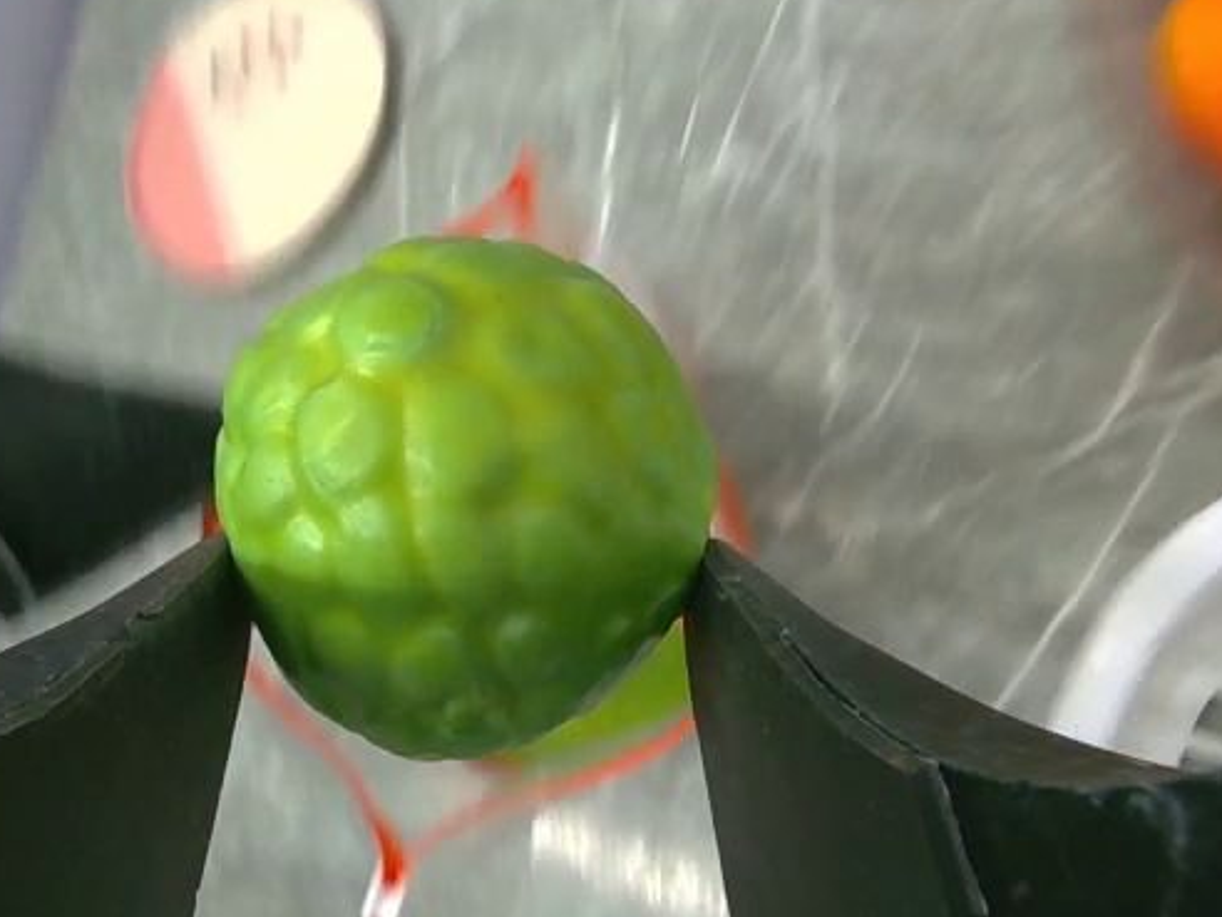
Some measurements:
Ranking the bumpy green fruit and the zipper by depth, the farther comes out as the zipper.
